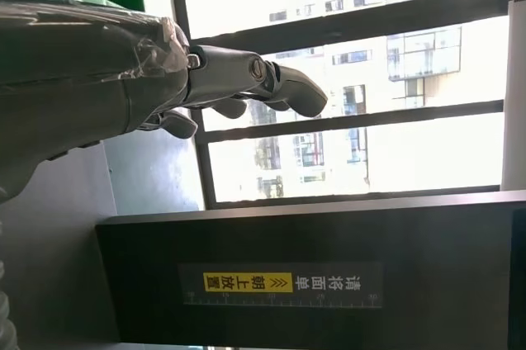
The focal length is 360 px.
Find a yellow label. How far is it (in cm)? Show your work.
Pixel: (282, 282)
Endpoints: (204, 282), (292, 282)
Span in pixels = 292 - 204 = 88 px
Actual span: about 9.3 cm
Depth = focal length * actual span / span in pixels = 360 * 9.3 / 88 = 38.0 cm
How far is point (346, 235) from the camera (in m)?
0.336
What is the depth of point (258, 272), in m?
0.363
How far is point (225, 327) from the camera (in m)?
0.386
